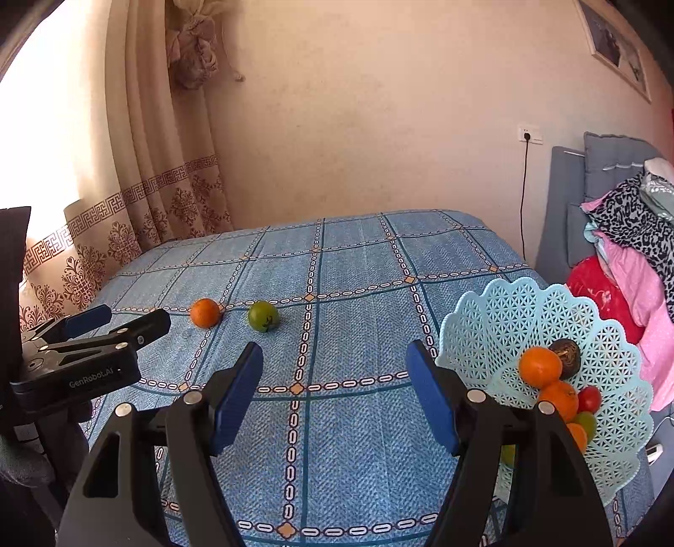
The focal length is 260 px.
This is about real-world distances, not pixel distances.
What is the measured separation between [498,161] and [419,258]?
43.35 inches

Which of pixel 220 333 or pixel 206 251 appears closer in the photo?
pixel 220 333

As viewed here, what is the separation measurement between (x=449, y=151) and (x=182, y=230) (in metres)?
1.186

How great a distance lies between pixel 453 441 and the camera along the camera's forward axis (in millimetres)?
62

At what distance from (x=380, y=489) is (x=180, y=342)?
0.918 feet

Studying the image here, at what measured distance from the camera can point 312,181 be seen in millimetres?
1131

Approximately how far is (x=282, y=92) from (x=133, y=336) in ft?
3.793

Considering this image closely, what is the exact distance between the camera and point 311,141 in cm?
103.1

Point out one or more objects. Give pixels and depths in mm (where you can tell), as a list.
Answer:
- dark fruit [565,354]
- light blue lattice basket [497,320]: 207 mm

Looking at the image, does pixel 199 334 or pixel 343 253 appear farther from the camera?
pixel 343 253

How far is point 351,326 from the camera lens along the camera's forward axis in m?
0.279

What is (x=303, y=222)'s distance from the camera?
567 mm

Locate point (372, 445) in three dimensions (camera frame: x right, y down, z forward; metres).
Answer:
(0.029, 0.128, 0.166)

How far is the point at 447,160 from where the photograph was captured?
3.410 ft

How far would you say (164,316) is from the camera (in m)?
0.155

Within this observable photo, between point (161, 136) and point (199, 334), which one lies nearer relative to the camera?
point (199, 334)

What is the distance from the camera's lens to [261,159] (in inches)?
42.30

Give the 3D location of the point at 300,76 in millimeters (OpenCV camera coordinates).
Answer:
(-147, -866, 861)
